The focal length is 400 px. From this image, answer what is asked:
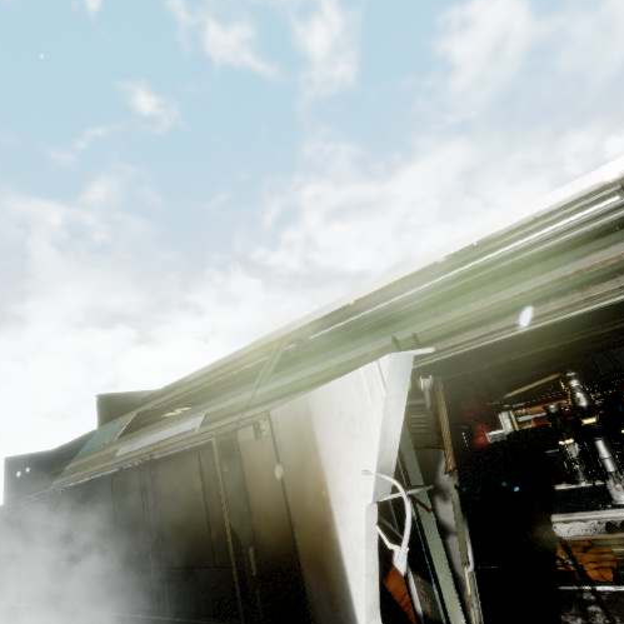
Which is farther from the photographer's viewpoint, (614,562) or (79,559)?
(614,562)

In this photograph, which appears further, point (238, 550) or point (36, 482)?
point (36, 482)

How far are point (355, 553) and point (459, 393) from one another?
36.5 feet

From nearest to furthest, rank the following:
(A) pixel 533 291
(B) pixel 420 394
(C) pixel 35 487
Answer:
(A) pixel 533 291 → (B) pixel 420 394 → (C) pixel 35 487

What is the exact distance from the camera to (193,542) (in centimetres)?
369

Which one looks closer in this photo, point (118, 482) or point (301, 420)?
point (301, 420)

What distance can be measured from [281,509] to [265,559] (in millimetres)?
512

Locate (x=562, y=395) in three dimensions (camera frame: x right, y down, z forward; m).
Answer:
(5.86, 1.97, 9.05)

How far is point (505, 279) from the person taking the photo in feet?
9.08

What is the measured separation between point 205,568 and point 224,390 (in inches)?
301

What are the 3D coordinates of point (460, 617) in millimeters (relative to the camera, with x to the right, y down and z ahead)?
(890, 1814, 2332)

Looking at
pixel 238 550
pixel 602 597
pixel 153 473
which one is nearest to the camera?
pixel 238 550

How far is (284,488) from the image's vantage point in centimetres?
283

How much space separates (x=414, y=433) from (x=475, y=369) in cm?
711

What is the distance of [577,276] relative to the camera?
2.32 meters

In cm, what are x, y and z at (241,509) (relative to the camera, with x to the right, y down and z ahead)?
(-61, 176, 359)

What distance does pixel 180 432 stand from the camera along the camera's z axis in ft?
15.5

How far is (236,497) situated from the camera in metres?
3.60

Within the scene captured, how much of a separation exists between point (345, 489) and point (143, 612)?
3.39 metres

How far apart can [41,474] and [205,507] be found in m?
6.13

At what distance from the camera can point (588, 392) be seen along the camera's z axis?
24.5 ft

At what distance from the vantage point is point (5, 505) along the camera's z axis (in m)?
7.11

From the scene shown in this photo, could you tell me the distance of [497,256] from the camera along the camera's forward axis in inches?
146
